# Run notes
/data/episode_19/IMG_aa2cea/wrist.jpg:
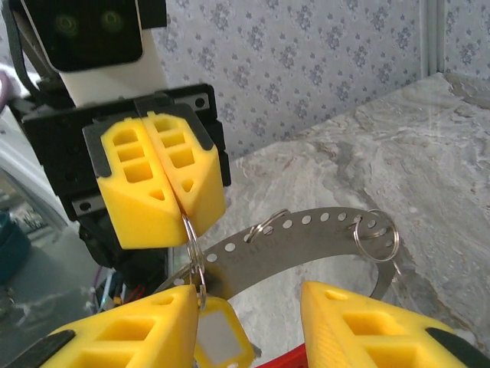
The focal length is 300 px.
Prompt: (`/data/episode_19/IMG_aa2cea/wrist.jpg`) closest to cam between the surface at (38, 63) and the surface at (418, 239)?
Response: That's the surface at (38, 63).

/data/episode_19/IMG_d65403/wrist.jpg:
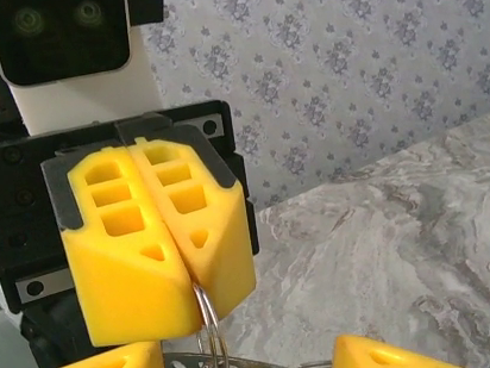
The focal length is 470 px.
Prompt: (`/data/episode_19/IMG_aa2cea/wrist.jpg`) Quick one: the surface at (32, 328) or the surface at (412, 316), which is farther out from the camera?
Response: The surface at (32, 328) is deeper.

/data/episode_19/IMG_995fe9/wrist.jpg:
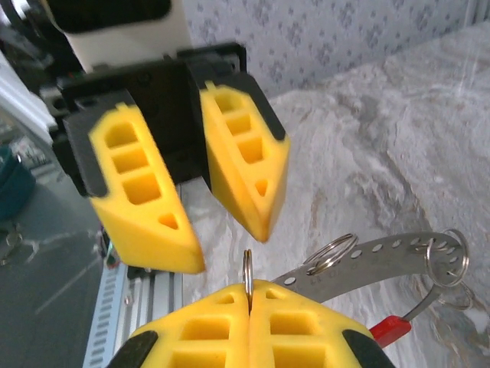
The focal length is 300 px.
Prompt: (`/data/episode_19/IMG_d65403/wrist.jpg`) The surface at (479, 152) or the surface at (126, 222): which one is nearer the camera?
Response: The surface at (126, 222), by the look of it.

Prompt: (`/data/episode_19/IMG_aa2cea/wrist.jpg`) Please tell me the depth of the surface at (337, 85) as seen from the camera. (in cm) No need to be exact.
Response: The depth is 74cm.

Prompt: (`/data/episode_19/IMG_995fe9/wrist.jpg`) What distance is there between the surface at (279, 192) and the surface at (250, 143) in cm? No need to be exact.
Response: 2cm or so.

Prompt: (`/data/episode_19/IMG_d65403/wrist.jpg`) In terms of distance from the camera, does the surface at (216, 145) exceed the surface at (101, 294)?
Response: Yes

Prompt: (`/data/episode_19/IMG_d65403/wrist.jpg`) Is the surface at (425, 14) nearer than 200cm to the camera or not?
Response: Yes

